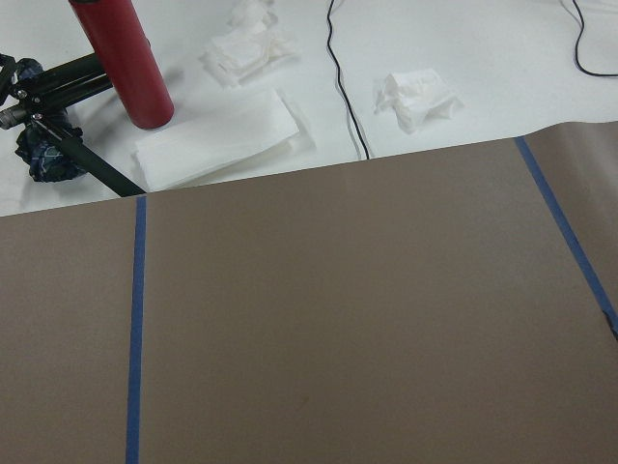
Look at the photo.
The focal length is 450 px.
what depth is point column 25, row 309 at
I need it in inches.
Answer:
16 inches
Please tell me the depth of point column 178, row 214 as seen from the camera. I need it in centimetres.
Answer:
45 centimetres
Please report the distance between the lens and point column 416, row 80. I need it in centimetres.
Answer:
65 centimetres
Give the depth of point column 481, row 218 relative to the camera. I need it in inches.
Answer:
17 inches
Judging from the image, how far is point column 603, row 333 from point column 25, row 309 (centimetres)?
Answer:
50 centimetres
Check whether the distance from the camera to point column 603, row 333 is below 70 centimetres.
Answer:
yes
